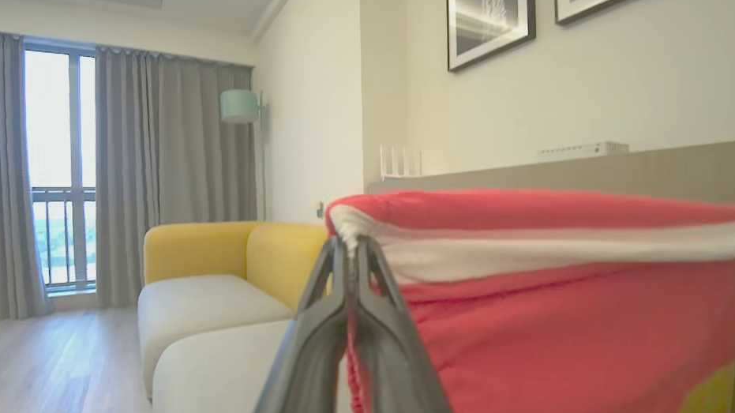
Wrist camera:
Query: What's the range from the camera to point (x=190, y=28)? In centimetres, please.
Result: Approx. 313.2cm.
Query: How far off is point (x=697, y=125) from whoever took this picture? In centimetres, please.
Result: Approx. 98.8cm.
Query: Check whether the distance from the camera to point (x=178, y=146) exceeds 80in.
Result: Yes.
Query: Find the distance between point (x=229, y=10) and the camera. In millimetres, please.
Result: Approx. 2967mm.
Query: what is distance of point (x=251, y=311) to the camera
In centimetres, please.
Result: Approx. 150.7cm.
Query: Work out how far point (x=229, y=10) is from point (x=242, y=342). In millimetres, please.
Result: Approx. 2757mm.
